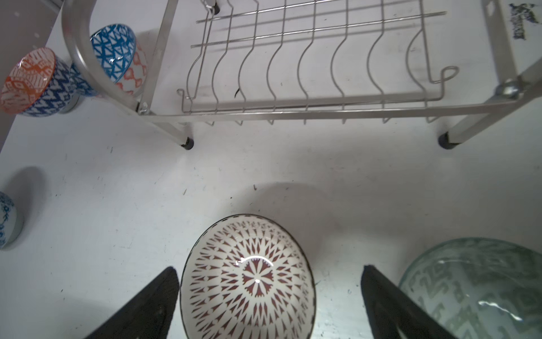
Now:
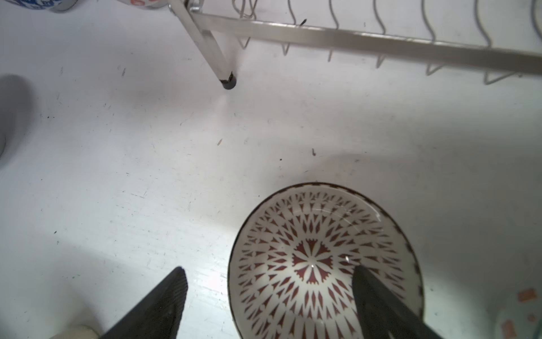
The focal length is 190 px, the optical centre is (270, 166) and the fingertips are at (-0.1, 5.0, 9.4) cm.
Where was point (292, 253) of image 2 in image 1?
[241, 273]
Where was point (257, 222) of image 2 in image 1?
[202, 252]
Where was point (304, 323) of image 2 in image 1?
[251, 330]
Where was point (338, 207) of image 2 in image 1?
[264, 229]
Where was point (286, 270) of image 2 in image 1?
[238, 288]
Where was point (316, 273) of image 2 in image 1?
[262, 287]
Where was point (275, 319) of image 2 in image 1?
[227, 330]
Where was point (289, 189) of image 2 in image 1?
[218, 223]
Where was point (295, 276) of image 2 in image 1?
[246, 292]
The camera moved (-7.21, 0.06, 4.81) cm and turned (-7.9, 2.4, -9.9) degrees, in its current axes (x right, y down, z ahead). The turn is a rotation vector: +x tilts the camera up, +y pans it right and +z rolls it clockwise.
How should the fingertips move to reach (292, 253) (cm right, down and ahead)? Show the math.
Match in image 1: (241, 273)
Lens distortion: small
With the camera's turn undone = (241, 273) rotated by (7.9, -2.4, 9.9) degrees = (220, 235)
Shift in x = 220 − 292 = -72 px
Pixels from centre = 220 − 270 = -50 px
Depth = (focal length × move right − pixels from centre × move ahead) / shift = (190 × (-7.21) − (-50) × 4.81) / (-72) = (-1369.9 − (-240.5)) / (-72) = -1129.4 / (-72) = 15.7 cm
Right of the camera ≈ 1.8 cm
Down from the camera ≈ 6.7 cm
Offset = (right, down, depth) − fingertips = (1.8, 6.7, 15.7) − (-0.1, 5.0, 9.4) = (1.9, 1.7, 6.3) cm
If I closed now, would that point be between the fingertips? no
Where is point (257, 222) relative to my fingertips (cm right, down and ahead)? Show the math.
Match in image 1: (202, 252)
Lens distortion: small
With the camera's turn undone = (202, 252) rotated by (7.9, -2.4, 9.9) degrees = (185, 210)
Shift in x = 185 − 257 = -72 px
Pixels from centre = 185 − 270 = -85 px
Depth = (focal length × move right − pixels from centre × move ahead) / shift = (190 × (-7.21) − (-85) × 4.81) / (-72) = (-1369.9 − (-408.85)) / (-72) = -961.05 / (-72) = 13.3 cm
Right of the camera ≈ -0.9 cm
Down from the camera ≈ 3.6 cm
Offset = (right, down, depth) − fingertips = (-0.9, 3.6, 13.3) − (-0.1, 5.0, 9.4) = (-0.8, -1.4, 3.9) cm
If I closed now, would that point be between the fingertips? no
